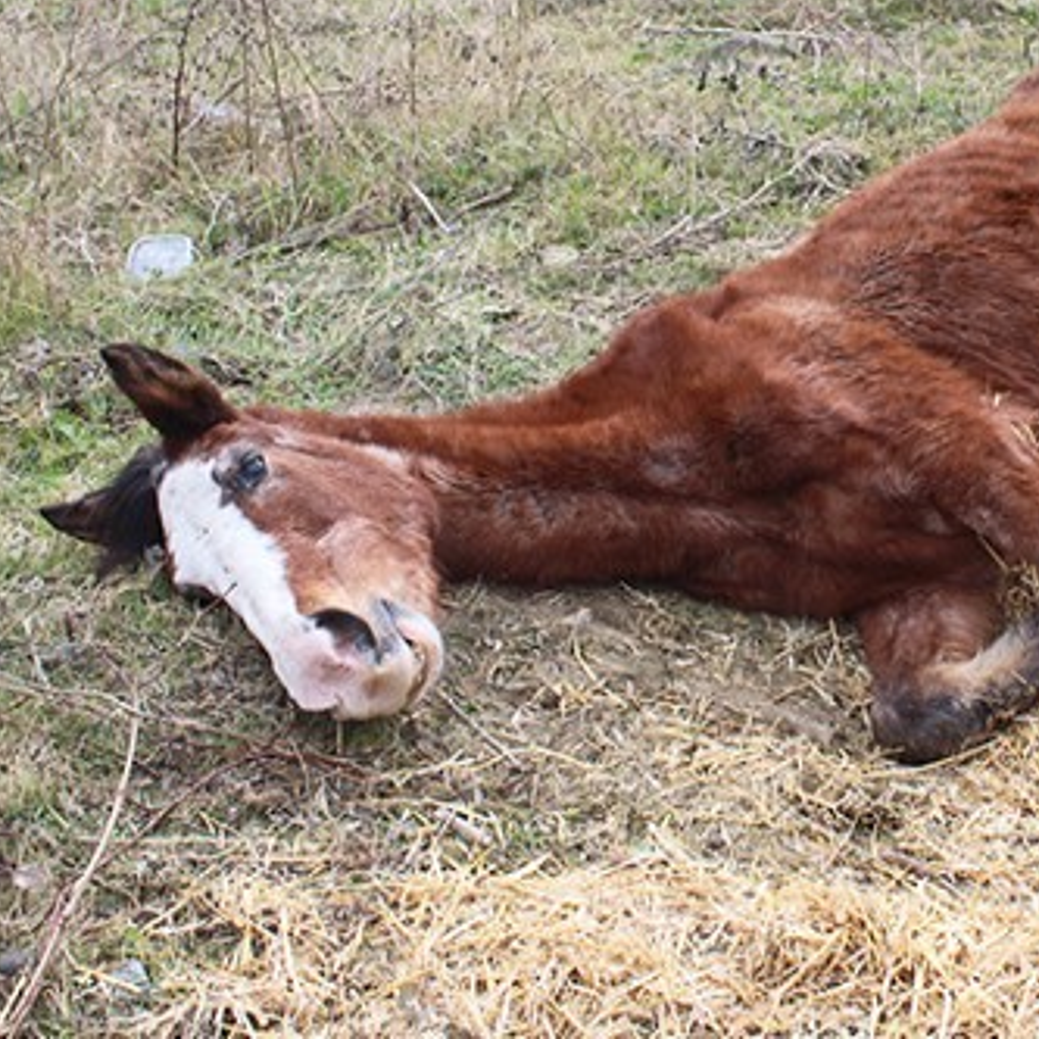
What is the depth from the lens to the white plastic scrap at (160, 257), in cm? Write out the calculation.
Edge pixels: (125, 260), (196, 252)
True size parallel to the image plane ~ 25.1 cm
Size in the image = sqrt((196 - 125)**2 + (260 - 252)**2) = 71 px
Focal length ~ 2110 px
Distance = focal length * true size / size in the image = 2110 * 25.1 / 71 = 745.9 cm
